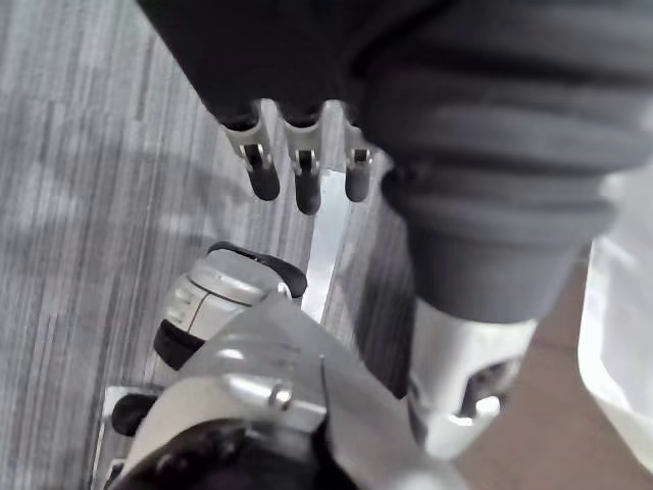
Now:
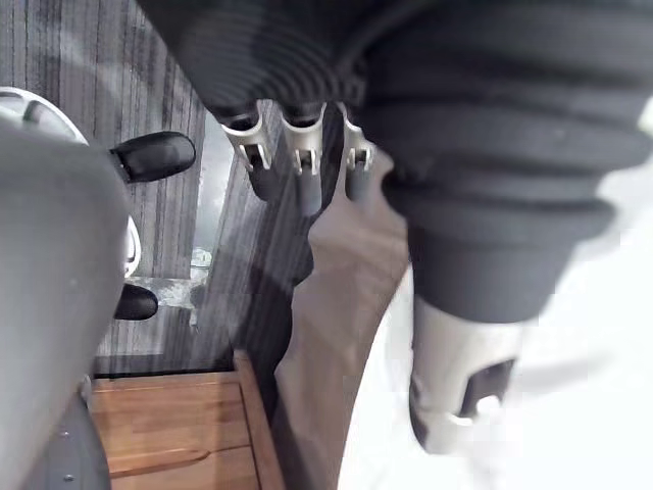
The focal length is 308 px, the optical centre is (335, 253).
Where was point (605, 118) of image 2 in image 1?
on the gripper
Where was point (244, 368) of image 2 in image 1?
out of view
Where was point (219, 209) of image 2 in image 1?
[321, 321]
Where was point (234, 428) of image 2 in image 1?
out of view
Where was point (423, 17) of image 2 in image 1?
on the gripper
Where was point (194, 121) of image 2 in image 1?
[306, 242]
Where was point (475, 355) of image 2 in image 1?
on the gripper
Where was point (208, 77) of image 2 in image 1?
on the gripper
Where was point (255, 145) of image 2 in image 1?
on the gripper
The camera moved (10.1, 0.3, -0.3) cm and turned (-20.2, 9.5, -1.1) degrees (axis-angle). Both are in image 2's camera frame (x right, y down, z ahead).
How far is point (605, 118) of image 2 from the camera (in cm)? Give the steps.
In image 1: it moves with the camera, so can't triangulate
Depth ≈ 4.5 cm
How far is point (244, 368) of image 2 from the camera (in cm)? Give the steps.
In image 1: out of view, so can't triangulate
Depth ≈ 68.3 cm
